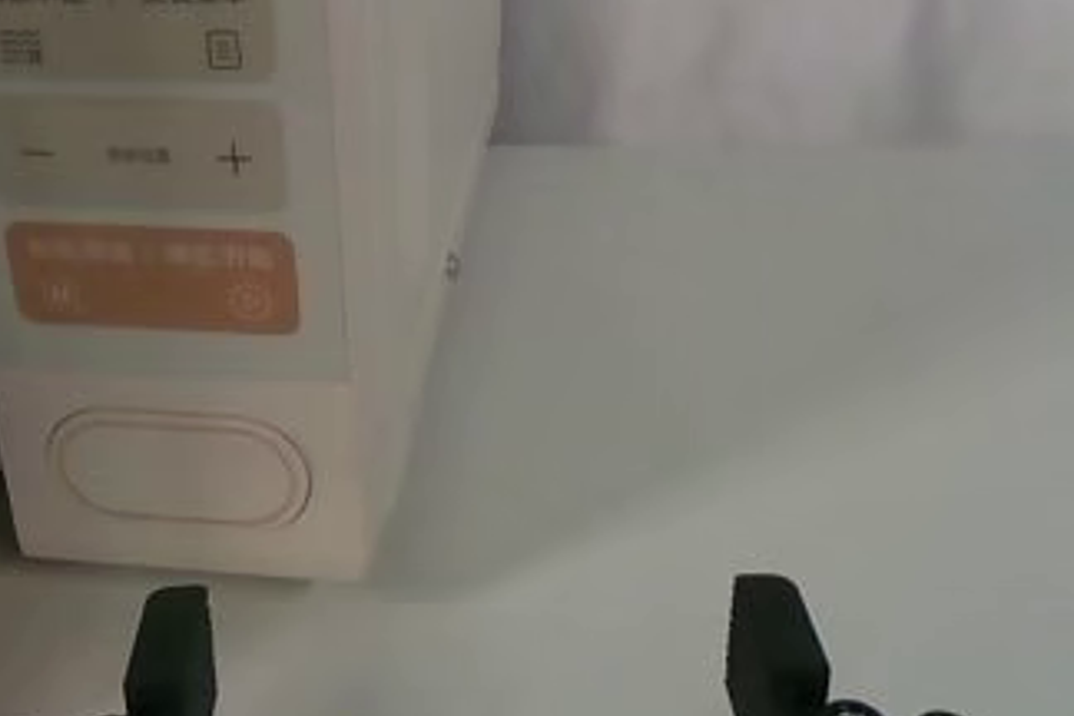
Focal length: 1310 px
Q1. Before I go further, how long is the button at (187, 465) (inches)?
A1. 2.2 inches

